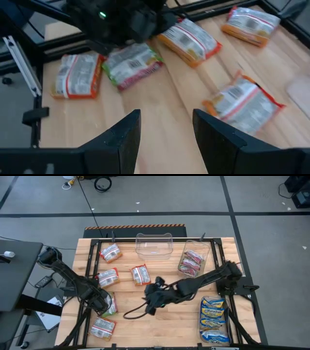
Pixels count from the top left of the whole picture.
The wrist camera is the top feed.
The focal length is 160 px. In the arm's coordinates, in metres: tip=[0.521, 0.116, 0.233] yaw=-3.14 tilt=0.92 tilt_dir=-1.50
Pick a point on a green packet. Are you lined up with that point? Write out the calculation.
Green packet: pixel (133, 65)
Where the gripper would land if lowered vertically: (170, 159)
Error right in the picture ≈ -0.081 m
Error up in the picture ≈ 0.209 m
Picture right, in the arm's axes = (cos(yaw), sin(yaw)) = (cos(-3.14), sin(-3.14)) = (-1.000, -0.002)
Picture up, in the arm's axes = (-sin(yaw), cos(yaw)) = (0.002, -1.000)
Move = error right × picture right + error up × picture up = -0.081 × (-1.000, -0.002) + 0.209 × (0.002, -1.000) = (0.081, -0.209) m
Goal = tip + move = (0.521, 0.116) + (0.081, -0.209) = (0.602, -0.093) m
Distance to move = √(0.081² + (-0.209)²) = 0.224 m
Lined up (within 0.02 m)? 0.224 ≥ 0.02, so no
